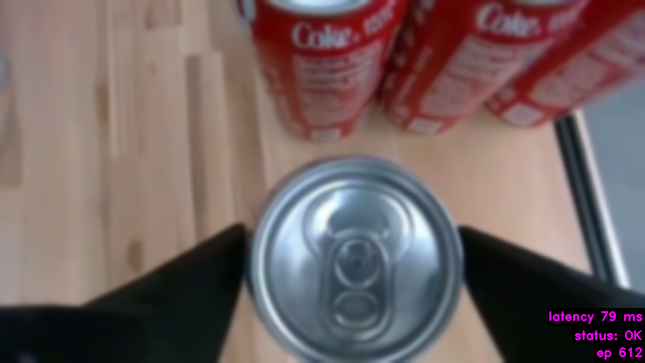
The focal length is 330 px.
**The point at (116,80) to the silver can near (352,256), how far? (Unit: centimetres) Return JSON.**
{"answer_cm": 40}

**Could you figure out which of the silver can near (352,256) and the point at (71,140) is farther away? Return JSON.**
{"answer": "point at (71,140)"}

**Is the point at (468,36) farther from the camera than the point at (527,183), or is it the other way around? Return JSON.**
{"answer": "point at (527,183)"}

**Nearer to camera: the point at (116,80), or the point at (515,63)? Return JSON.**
{"answer": "point at (515,63)"}

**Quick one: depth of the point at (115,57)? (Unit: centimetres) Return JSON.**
{"answer_cm": 38}

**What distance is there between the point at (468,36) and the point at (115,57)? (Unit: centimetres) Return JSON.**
{"answer_cm": 41}

